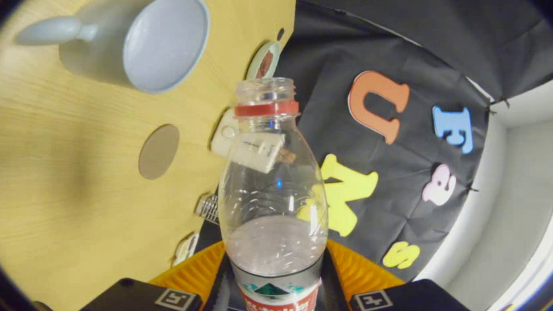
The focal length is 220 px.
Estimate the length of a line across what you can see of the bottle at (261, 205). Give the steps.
Physical size: about 5.8 cm
Edge pixels: (218, 211), (325, 197)
Size in the image = sqrt((325 - 218)^2 + (211 - 197)^2) = 108 px
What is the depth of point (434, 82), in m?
0.89
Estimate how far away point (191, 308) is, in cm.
6.1
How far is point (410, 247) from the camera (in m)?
0.98
